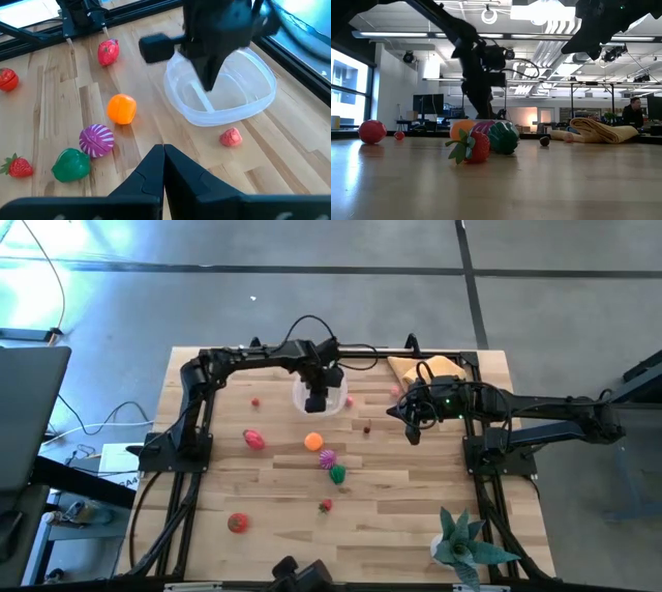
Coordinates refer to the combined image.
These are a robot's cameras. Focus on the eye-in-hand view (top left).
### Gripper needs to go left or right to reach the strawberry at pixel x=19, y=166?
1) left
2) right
1

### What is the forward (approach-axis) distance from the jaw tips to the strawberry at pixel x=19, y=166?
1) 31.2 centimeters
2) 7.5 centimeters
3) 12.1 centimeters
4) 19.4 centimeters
4

